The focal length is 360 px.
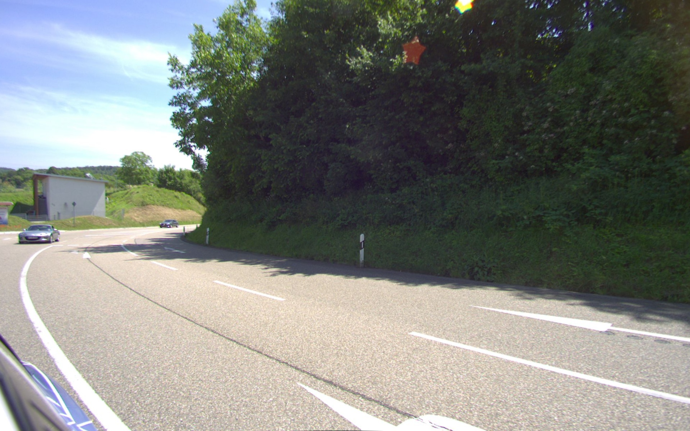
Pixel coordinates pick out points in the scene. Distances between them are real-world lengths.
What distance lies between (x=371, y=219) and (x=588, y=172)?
23.5ft

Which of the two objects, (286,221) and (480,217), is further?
(286,221)

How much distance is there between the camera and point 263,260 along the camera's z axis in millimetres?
16852

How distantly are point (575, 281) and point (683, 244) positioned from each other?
217cm

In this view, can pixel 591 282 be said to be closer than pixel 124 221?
Yes

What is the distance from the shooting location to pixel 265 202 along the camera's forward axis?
79.2ft

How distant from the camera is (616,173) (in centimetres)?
942

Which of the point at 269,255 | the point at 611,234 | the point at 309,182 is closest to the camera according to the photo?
the point at 611,234

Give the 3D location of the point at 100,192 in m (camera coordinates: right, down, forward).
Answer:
(-36.77, -3.24, 55.04)

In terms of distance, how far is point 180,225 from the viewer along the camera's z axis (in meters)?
77.7

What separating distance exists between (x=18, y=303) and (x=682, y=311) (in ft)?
42.3

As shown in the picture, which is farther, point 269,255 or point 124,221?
point 124,221

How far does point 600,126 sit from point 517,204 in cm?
296

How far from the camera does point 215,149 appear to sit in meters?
21.7

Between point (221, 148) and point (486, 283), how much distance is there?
56.6 feet

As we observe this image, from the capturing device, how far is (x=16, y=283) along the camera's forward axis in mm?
9973

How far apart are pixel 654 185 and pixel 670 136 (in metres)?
1.17

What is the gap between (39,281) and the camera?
34.2 ft

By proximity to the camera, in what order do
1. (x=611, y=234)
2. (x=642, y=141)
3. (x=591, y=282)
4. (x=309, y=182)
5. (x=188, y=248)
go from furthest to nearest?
(x=188, y=248)
(x=309, y=182)
(x=642, y=141)
(x=611, y=234)
(x=591, y=282)

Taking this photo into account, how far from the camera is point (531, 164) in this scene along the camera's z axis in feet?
37.4

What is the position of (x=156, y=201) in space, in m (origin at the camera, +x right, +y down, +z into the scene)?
(-39.88, -2.67, 78.00)

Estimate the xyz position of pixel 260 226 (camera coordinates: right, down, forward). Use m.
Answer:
(-4.60, 0.71, 20.81)

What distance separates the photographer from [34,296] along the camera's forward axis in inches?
320
